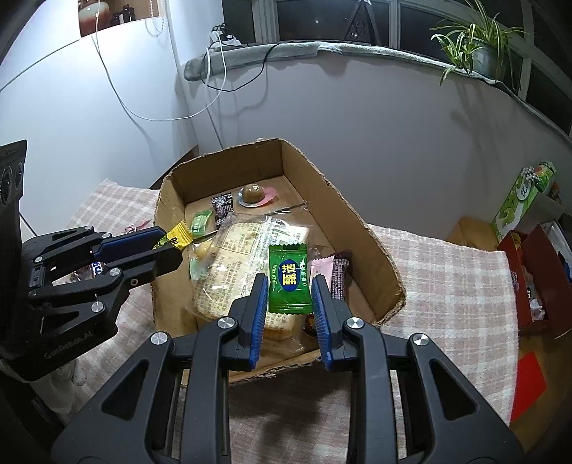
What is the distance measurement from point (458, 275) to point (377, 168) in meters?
0.442

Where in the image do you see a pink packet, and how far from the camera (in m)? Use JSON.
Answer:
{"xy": [320, 266], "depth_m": 0.177}

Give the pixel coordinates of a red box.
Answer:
[536,271]

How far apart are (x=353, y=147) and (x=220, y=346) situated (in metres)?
0.584

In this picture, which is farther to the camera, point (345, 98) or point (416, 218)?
point (416, 218)

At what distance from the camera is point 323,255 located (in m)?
0.219

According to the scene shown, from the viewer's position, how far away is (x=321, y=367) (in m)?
0.150

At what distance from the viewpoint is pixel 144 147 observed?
51.3cm

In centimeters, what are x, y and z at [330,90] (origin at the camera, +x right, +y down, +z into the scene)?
(10.5, -33.2, 46.1)

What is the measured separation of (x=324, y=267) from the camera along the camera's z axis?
0.572ft

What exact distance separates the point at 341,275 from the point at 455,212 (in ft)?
2.087

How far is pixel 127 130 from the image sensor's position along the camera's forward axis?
1.424 feet

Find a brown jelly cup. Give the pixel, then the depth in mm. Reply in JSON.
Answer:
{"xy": [255, 193], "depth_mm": 268}

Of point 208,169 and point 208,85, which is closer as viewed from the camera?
point 208,169

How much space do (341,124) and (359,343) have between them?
55.4cm

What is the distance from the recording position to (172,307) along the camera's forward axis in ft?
0.493

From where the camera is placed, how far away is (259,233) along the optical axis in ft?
0.630

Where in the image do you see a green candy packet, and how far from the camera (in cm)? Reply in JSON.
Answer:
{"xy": [290, 278], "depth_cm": 12.2}

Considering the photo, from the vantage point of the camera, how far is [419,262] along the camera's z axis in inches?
8.06

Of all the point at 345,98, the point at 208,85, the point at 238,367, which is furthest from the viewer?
the point at 208,85

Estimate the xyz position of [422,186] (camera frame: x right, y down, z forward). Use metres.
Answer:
(0.393, -0.114, 0.550)
